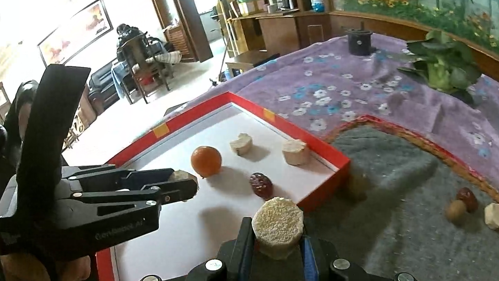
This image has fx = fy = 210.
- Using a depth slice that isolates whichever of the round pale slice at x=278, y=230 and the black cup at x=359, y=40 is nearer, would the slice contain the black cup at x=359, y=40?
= no
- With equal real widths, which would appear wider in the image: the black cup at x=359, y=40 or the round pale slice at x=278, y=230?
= the round pale slice
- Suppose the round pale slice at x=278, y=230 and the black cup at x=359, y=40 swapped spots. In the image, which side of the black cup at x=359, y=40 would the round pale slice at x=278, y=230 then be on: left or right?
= right
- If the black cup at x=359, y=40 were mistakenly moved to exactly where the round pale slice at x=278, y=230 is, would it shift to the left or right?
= left
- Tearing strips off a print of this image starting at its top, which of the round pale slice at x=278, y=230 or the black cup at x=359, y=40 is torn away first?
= the black cup
